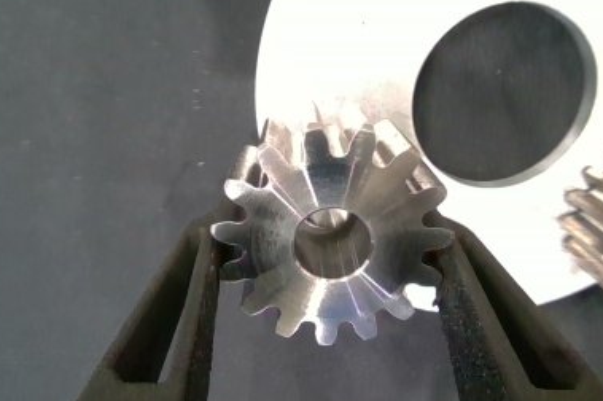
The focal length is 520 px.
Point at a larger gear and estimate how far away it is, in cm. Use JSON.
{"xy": [333, 237], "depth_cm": 11.5}
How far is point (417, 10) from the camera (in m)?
0.139
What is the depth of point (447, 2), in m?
0.138
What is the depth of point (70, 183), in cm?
16.6
